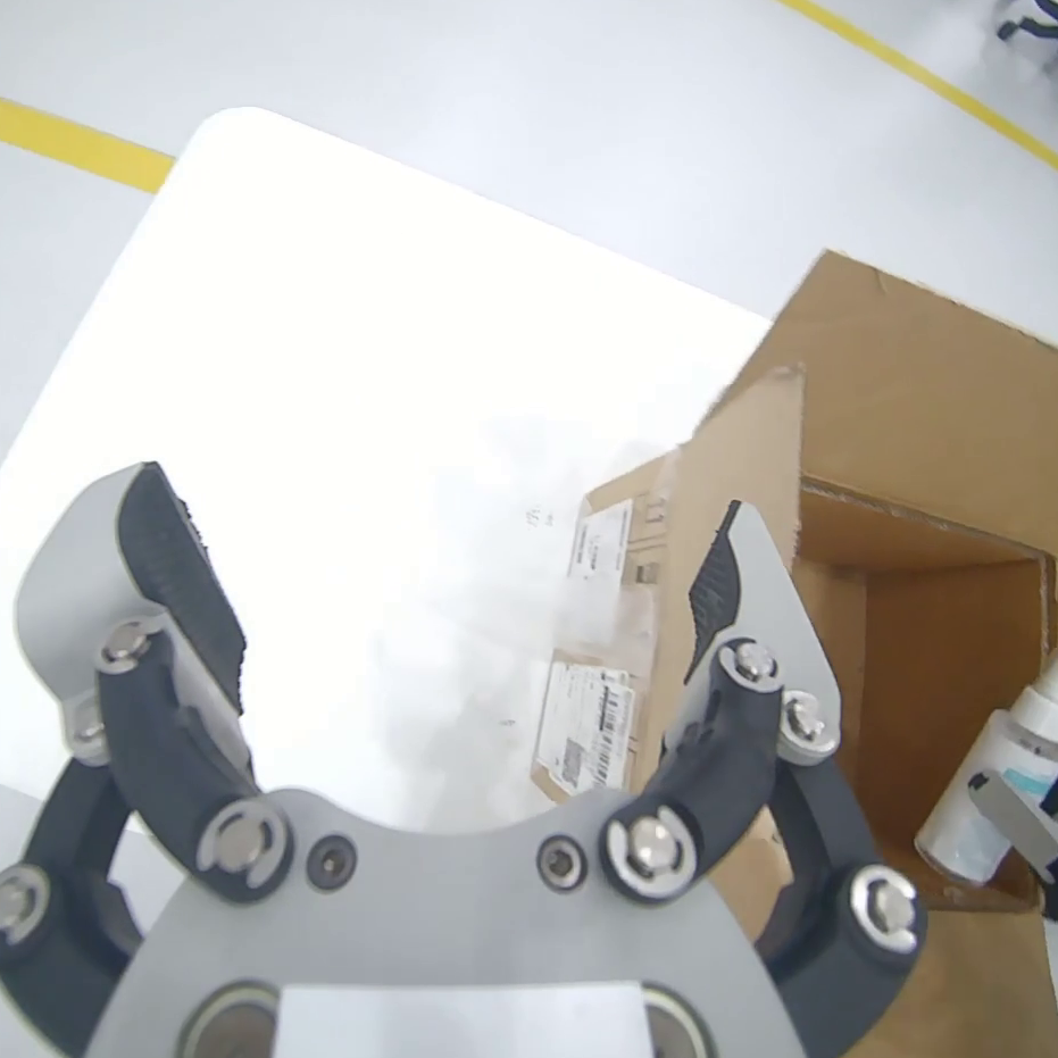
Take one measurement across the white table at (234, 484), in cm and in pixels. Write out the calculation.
Physical size ≈ 45.0 cm
Opposite edges: (41, 396), (550, 630)
Size in pixels = sqrt((550 - 41)^2 + (630 - 396)^2) = 560 px
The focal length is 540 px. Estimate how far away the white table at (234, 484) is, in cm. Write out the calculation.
Depth = focal length * physical size / size in pixels = 540 * 45.0 / 560 = 43.4 cm
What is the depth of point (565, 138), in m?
1.319
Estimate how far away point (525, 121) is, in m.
1.307
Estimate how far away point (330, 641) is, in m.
0.416
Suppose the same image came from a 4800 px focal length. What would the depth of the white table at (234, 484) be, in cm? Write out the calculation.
Depth = focal length * physical size / size in pixels = 4800 * 45.0 / 560 = 385.7 cm
